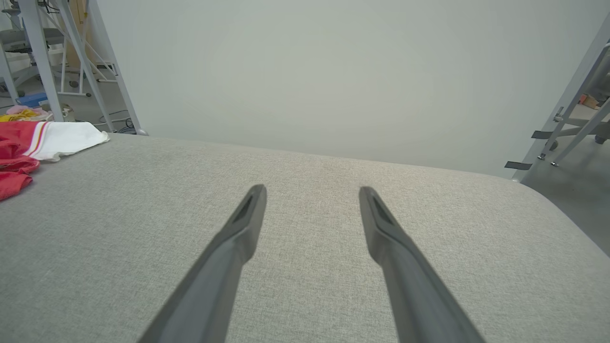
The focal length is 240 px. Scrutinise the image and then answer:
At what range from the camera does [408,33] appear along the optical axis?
1.653ft

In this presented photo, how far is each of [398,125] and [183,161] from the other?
52.0 centimetres

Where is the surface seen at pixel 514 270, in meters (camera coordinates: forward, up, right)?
(0.253, -0.113, 0.236)

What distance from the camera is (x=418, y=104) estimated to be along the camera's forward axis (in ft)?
1.904

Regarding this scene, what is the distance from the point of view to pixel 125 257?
24.3 centimetres

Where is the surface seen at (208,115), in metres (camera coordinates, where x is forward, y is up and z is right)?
(0.720, 0.170, -0.299)

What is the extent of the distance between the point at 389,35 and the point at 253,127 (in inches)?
16.99

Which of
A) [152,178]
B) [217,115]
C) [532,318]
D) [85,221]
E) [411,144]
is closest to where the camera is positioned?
[532,318]

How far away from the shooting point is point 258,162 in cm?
42.0

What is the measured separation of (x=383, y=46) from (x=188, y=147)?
47.7 cm

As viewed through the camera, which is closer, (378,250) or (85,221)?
(378,250)

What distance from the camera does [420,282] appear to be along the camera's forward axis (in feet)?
0.204

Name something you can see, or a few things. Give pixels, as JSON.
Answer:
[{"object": "garment", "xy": [29, 147]}]

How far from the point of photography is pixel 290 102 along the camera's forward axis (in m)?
0.644

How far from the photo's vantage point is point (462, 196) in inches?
14.22

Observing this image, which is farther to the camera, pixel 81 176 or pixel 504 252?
pixel 81 176

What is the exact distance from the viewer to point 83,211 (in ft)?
0.969

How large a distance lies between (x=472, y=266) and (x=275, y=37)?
1.923ft
